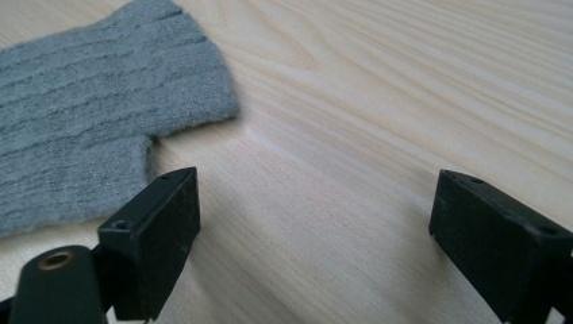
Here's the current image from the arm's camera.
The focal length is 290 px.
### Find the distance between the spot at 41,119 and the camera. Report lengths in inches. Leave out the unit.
4.4

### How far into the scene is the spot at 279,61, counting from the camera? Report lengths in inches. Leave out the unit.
5.6

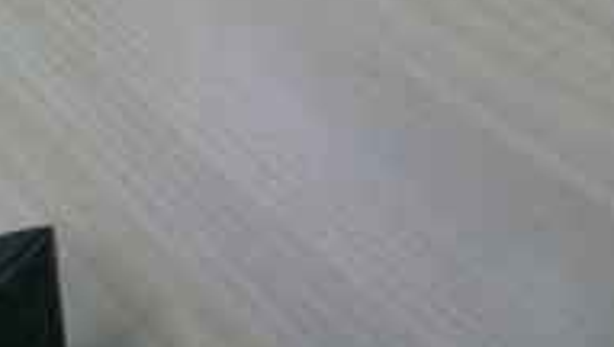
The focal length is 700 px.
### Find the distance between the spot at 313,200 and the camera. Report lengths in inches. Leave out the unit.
4.4

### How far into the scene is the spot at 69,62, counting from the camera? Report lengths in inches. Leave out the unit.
5.0

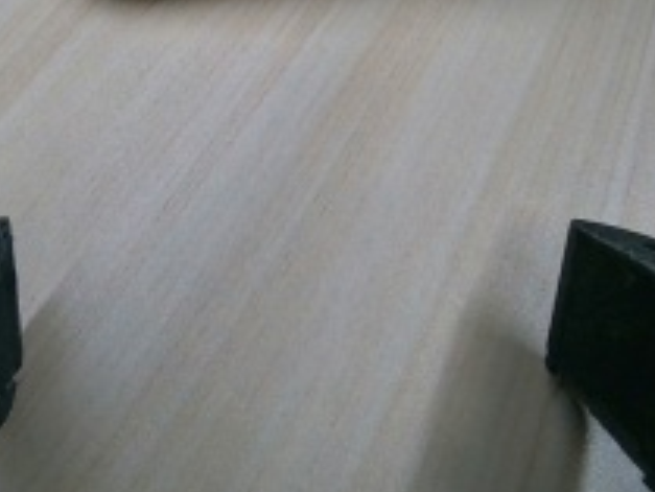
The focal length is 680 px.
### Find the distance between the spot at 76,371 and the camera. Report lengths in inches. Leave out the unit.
3.9

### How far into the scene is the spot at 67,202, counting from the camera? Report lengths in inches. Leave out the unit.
4.4

